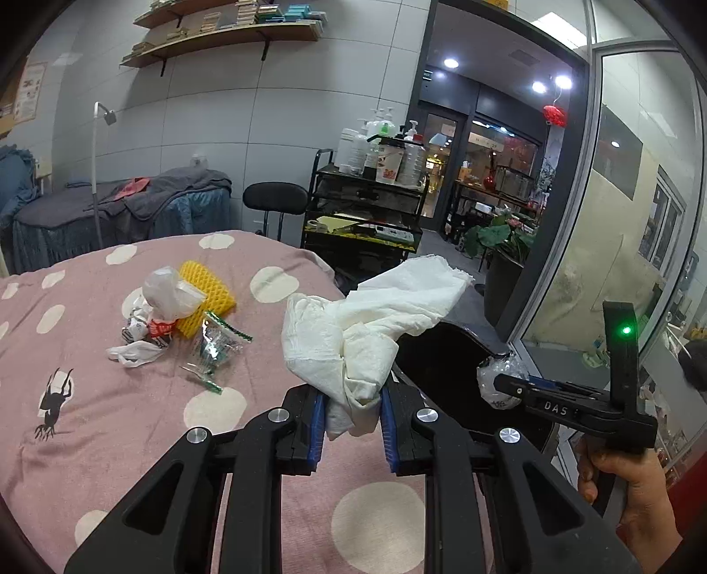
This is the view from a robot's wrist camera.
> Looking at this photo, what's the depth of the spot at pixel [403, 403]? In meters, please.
0.09
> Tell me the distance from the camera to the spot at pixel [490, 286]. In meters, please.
2.05
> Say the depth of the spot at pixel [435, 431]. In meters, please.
0.07
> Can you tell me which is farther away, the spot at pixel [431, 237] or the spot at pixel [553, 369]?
spot at pixel [431, 237]
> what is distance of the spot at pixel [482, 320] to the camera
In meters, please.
2.10
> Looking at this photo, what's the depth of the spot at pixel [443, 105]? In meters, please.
3.33
